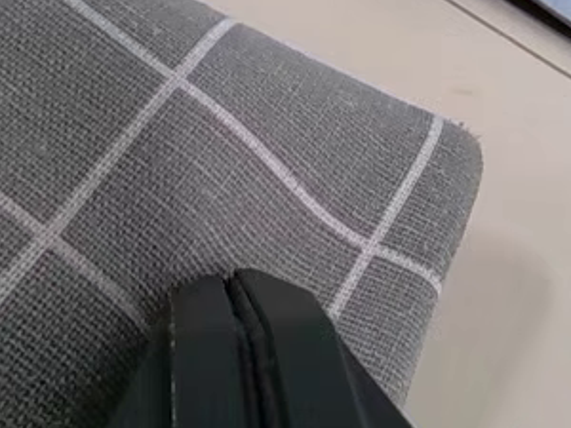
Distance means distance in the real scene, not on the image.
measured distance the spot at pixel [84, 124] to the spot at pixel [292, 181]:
3.2 centimetres
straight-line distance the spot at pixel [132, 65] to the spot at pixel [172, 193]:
2.2 centimetres
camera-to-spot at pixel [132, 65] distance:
10.7 centimetres
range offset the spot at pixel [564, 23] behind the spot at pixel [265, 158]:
13.6 centimetres
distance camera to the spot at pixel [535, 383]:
14.2 centimetres
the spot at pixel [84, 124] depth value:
9.7 centimetres
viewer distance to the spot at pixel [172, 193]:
9.8 centimetres
